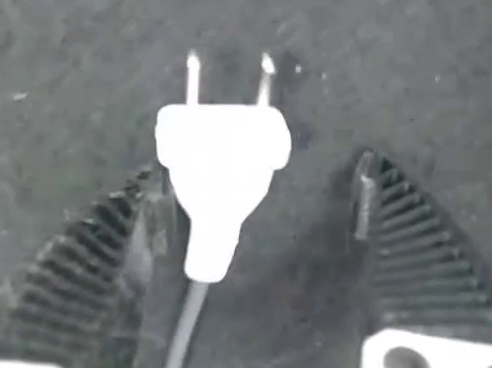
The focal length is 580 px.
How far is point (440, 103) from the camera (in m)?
0.118
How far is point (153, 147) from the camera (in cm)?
11.7
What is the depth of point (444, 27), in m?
0.112
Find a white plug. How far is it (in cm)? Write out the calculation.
Location: (221, 153)
Endpoints: (170, 174), (289, 147)
Apparent size = √((289 − 170)² + (174 − 147)²) = 122 px
Actual size ≈ 2.4 cm
Distance = focal length × actual size ÷ apparent size = 580 × 2.4 ÷ 122 = 11.4 cm
